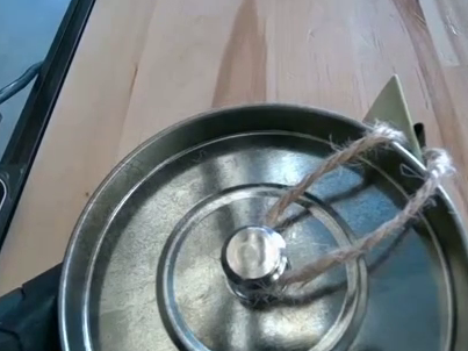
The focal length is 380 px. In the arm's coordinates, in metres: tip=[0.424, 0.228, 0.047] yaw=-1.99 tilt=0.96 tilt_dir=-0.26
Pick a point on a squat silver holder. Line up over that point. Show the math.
Squat silver holder: pixel (256, 257)
Going straight down, the gripper lands at: (265, 251)
Offset right in the picture ~ 0.003 m
Offset up in the picture ~ -0.016 m
Picture right, in the arm's axes = (cos(yaw), sin(yaw)) = (cos(-1.99), sin(-1.99)) = (-0.407, -0.913)
Picture up, in the arm's axes = (-sin(yaw), cos(yaw)) = (0.913, -0.407)
Move = offset right * picture right + offset up * picture up = 0.003 * (-0.407, -0.913) + (-0.016) * (0.913, -0.407) = (-0.016, 0.004) m
Goal = tip + move = (0.424, 0.228) + (-0.016, 0.004) = (0.408, 0.232) m
Distance to move = sqrt((-0.016)**2 + 0.004**2) = 0.016 m
Lined up to begin with (within 0.02 m)? 0.016 < 0.02, so yes
